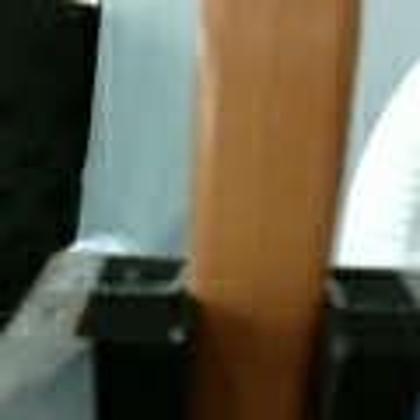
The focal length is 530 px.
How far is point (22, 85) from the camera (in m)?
0.628
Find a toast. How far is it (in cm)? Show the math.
Location: (271, 176)
Opposite edges: (195, 206), (335, 212)
Span in the image = sqrt((335 - 195)^2 + (212 - 206)^2) = 140 px
Actual span: about 1.5 cm
Distance = focal length * actual span / span in the image = 530 * 1.5 / 140 = 5.7 cm
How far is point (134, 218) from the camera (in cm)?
51.0
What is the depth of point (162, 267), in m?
0.068
